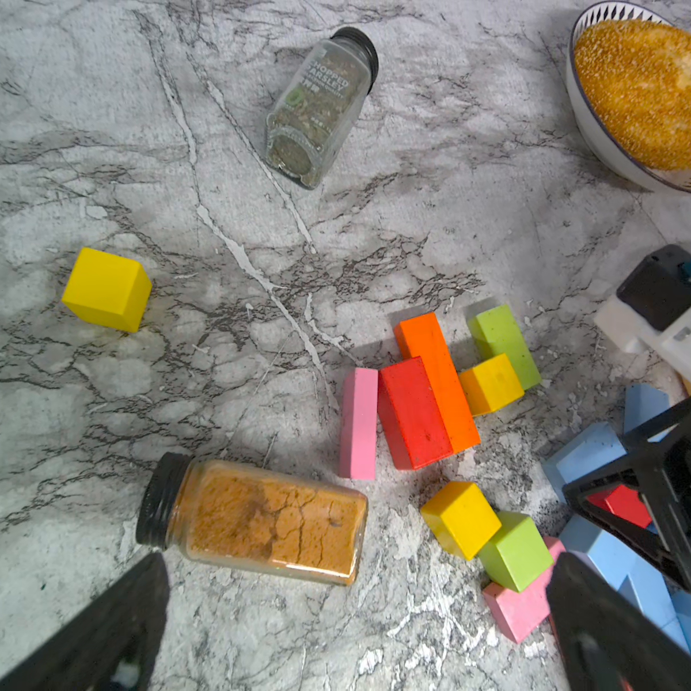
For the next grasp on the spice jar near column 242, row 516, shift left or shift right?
I'd say left.

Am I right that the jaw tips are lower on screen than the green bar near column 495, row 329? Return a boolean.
True.

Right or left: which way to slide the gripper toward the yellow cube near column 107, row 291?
For the yellow cube near column 107, row 291, it's left.

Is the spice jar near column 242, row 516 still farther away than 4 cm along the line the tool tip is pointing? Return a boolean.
true

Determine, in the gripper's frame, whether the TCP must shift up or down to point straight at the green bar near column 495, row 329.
You'd move down.

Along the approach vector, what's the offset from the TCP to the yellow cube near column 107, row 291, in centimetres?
12.7 cm or so.

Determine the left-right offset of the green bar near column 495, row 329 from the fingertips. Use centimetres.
That's 10.2 cm right.

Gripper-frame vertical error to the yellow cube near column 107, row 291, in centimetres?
Move 2.4 cm up.

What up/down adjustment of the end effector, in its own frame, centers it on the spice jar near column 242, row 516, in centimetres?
Move 5.6 cm down.

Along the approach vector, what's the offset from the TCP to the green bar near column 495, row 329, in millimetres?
188 mm forward.

